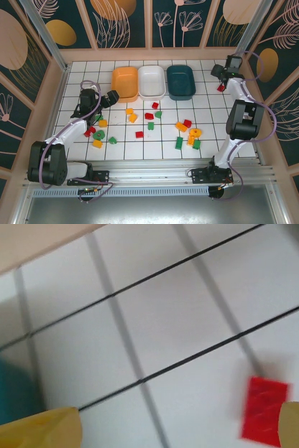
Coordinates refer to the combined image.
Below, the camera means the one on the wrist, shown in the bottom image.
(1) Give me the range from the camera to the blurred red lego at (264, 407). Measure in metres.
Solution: 0.216
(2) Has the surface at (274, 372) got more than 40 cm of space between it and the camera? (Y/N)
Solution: N
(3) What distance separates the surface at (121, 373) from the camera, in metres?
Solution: 0.277
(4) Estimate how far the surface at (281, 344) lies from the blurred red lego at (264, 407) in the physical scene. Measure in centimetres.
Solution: 6.3
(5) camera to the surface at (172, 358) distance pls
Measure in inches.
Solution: 10.5
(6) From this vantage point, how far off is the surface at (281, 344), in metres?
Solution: 0.244
